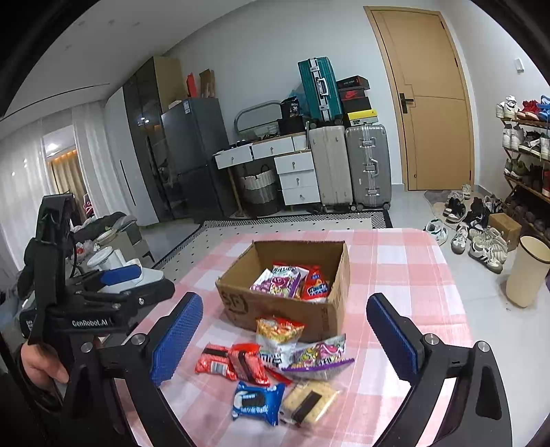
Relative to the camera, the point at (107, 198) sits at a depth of 2.70 meters.
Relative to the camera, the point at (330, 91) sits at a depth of 1.66 meters.
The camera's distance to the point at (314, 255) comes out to 0.46 meters.
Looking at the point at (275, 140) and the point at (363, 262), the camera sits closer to the point at (363, 262).
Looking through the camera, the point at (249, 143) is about 2.07 meters away.
